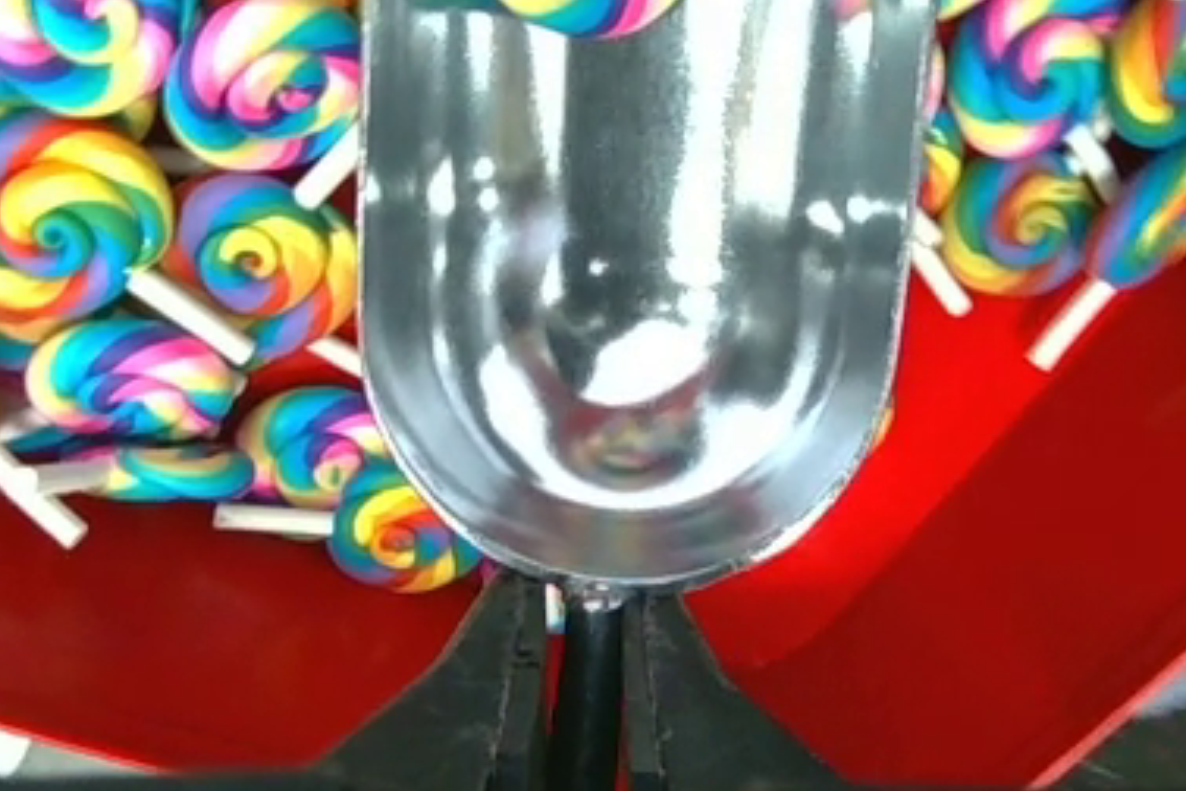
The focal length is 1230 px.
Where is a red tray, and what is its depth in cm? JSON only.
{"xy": [1043, 538], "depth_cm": 19.9}
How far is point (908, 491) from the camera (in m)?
0.219
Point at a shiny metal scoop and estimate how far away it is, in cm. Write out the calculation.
Pixel: (641, 240)
Endpoints: (366, 121), (917, 160)
Span in the image = √((917 − 366)² + (160 − 121)²) = 552 px
Real span ≈ 5.2 cm
Distance = focal length × real span ÷ span in the image = 1230 × 5.2 ÷ 552 = 11.6 cm
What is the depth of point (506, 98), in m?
0.112
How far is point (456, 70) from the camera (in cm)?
11.1
